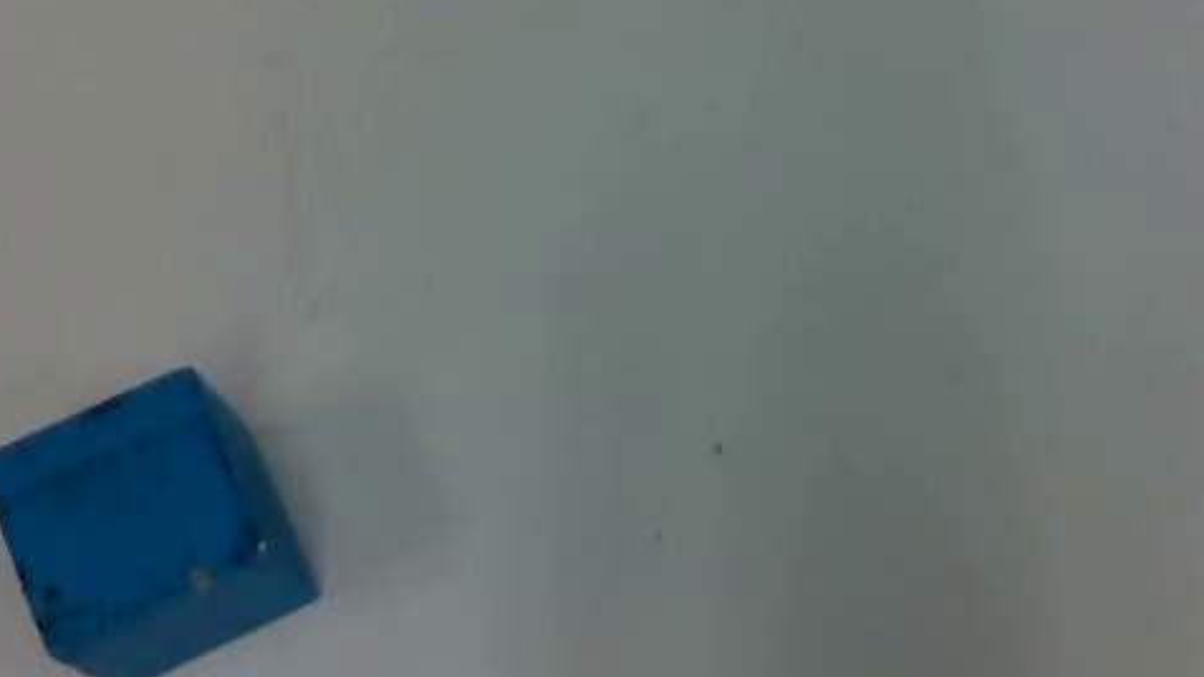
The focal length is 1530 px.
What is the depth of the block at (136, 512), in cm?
36.3
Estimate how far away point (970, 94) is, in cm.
42.1
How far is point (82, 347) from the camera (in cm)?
39.8
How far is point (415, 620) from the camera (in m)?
0.375
